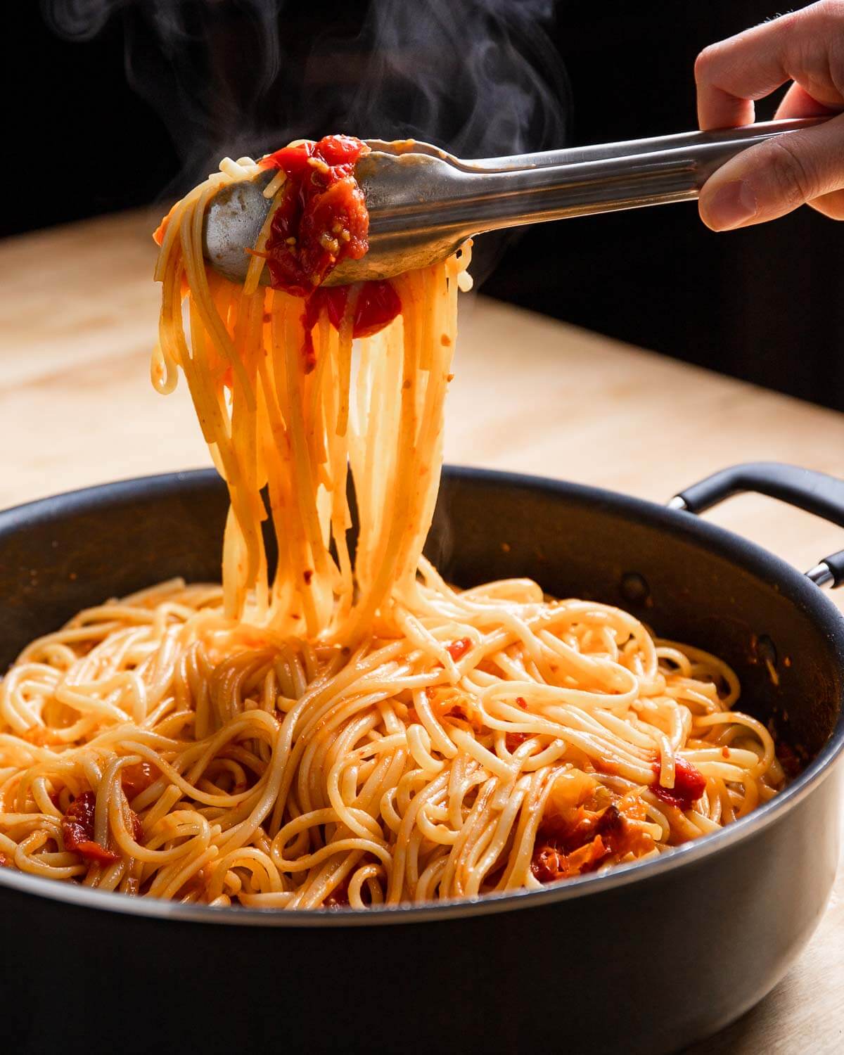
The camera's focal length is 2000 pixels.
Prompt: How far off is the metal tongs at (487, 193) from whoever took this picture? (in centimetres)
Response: Around 57.6 cm.

